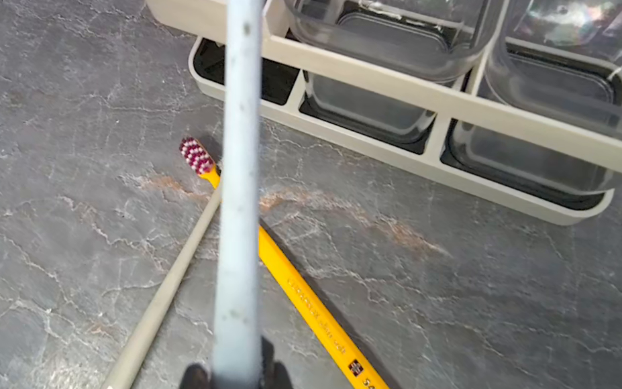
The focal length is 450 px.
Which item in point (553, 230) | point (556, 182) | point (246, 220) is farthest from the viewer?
point (553, 230)

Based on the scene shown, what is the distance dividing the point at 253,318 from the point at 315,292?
16.1cm

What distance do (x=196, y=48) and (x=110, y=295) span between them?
0.485 ft

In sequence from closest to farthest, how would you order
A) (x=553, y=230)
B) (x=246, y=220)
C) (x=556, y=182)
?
(x=246, y=220)
(x=556, y=182)
(x=553, y=230)

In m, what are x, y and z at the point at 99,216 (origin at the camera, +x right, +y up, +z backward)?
(-0.132, -0.013, -0.265)

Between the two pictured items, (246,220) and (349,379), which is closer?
(246,220)

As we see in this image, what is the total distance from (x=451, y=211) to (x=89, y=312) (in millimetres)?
210

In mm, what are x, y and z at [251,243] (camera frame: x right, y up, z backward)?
(-13, -9, -94)

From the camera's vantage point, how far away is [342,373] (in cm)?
24.6

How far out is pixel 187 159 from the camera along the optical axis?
25.4 centimetres

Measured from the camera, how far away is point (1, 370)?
249 millimetres

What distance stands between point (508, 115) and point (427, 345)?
0.124m

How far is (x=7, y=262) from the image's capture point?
0.261 m

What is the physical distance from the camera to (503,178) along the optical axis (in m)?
0.245

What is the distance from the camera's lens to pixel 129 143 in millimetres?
274

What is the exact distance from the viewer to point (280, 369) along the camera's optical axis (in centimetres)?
9.9

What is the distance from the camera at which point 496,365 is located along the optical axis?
24.6 cm

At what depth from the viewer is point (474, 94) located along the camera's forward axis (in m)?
0.169

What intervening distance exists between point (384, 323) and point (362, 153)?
85 millimetres

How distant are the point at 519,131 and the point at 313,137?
120 mm

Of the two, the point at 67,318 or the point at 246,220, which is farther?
the point at 67,318

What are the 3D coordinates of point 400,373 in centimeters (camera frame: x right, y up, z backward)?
(4.1, -8.0, -24.6)

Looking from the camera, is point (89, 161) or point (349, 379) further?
point (89, 161)
